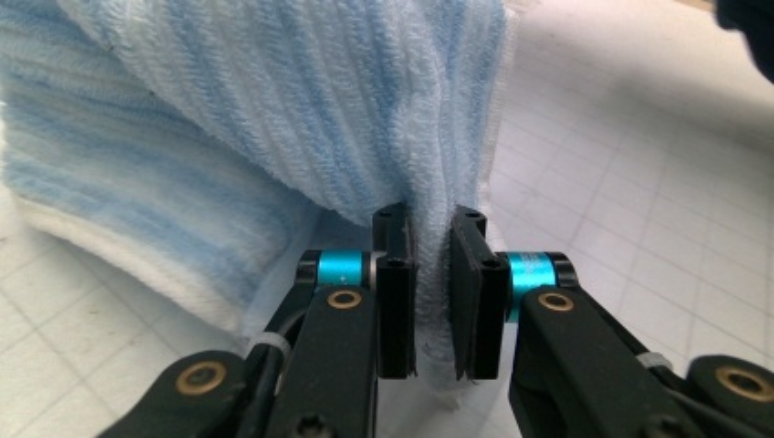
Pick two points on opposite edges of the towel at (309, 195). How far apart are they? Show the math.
Real span ≈ 14.3 cm
Opposite edges: (17, 195), (479, 195)
Span in the image = 479 - 17 = 462 px
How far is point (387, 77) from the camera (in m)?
0.097
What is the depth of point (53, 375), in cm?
10.8
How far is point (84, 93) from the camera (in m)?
0.118
